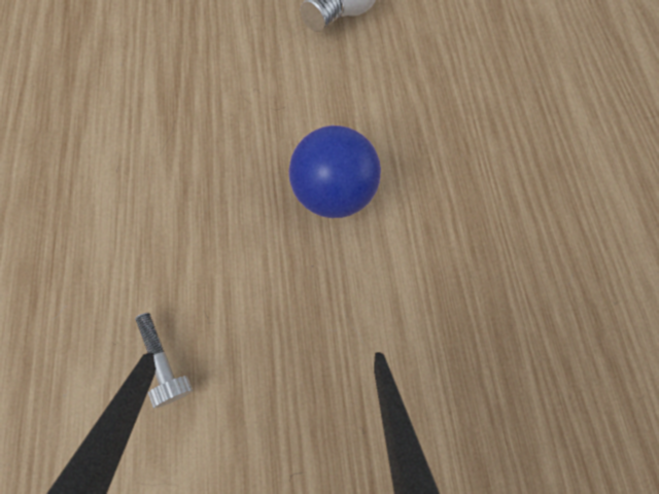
Question: Work out how far the ball located at (335, 172) is from the camera's viewpoint.
Answer: Approx. 7.3 in.

Question: Work out how far point (445, 149) is from the camera's viewpoint.
Answer: Approx. 9.7 in.

Question: Work out how far the bolt located at (164, 374) is from the camera's viewpoint.
Answer: Approx. 6.7 in.

Question: Work out how far point (245, 212) is from the camera's viewpoint.
Answer: Approx. 8.3 in.

Question: Work out how far point (33, 400) is from the camera's viewpoint.
Answer: Approx. 6.6 in.

Question: Work out how far point (293, 56) is from the camera's viewpoint.
Answer: Approx. 9.9 in.

